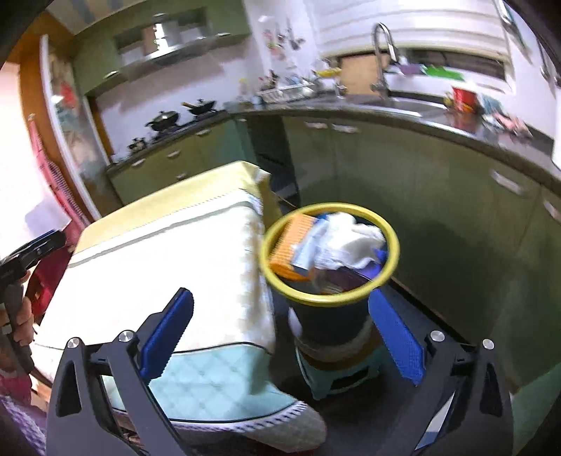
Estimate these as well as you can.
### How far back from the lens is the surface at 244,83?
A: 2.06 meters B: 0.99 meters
A

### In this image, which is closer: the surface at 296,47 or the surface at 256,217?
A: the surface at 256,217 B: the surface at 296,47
A

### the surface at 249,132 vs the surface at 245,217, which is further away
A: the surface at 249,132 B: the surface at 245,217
A

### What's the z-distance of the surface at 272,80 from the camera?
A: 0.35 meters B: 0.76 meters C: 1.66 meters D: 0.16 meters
C

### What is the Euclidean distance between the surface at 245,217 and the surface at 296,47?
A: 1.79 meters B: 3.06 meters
A

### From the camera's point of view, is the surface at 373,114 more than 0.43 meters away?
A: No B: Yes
B

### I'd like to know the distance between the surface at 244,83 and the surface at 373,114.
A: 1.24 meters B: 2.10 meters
B

